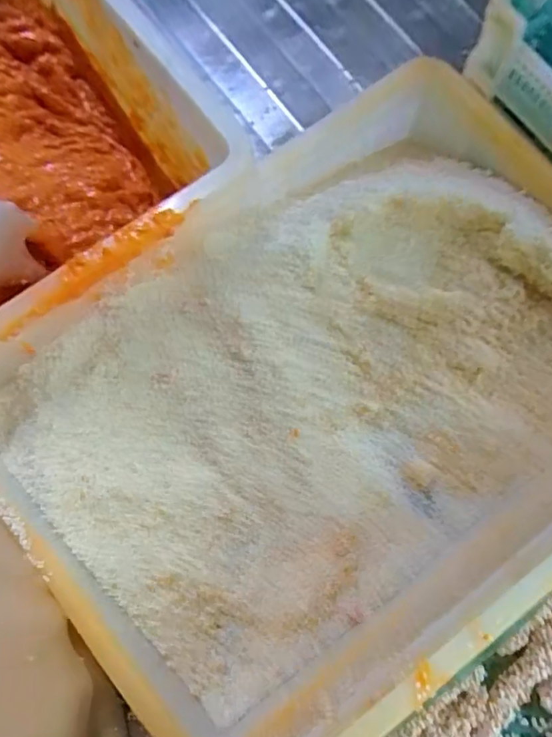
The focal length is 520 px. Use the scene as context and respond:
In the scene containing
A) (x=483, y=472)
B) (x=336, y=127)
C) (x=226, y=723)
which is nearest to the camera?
(x=226, y=723)

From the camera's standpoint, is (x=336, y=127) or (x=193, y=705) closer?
(x=193, y=705)

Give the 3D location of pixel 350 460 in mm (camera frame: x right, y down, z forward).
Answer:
(77, 100, 533)

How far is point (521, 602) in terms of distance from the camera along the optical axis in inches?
11.40

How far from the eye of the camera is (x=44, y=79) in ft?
2.34

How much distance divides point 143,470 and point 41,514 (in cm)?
9.9

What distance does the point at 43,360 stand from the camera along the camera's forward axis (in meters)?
0.49

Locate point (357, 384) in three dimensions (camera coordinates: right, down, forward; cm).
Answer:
(8.5, 2.4, 55.7)

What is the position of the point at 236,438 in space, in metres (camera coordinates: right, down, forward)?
(-0.041, 0.076, 0.527)

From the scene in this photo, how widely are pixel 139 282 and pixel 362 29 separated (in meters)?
0.54

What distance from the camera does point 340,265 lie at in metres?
0.55

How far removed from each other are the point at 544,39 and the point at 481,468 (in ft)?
1.38

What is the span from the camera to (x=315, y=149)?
0.58 metres

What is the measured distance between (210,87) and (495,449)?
0.57 meters

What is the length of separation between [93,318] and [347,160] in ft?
1.02

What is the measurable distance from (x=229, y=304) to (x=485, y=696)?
396mm

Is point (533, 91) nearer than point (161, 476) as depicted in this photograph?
No

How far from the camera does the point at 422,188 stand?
0.56m

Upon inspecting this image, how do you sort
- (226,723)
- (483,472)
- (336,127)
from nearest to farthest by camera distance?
1. (226,723)
2. (483,472)
3. (336,127)

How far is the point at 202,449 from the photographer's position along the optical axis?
52.5 cm

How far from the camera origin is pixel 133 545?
46.4 centimetres

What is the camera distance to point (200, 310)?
53.1cm
